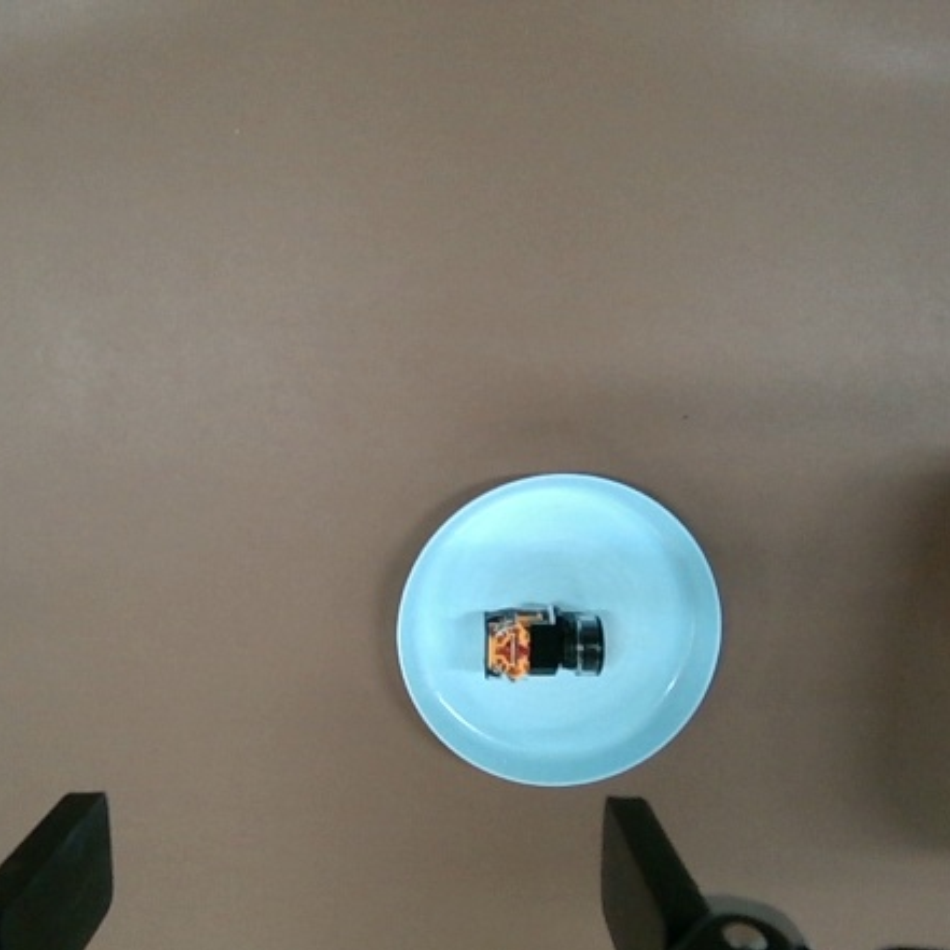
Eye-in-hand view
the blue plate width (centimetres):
18.6
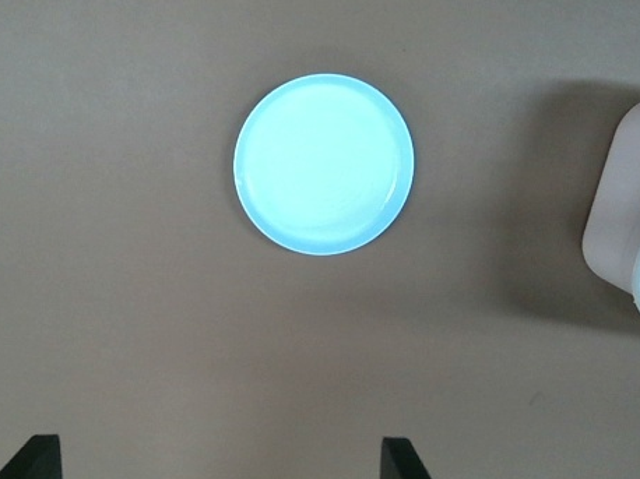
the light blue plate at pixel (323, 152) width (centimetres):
18.4
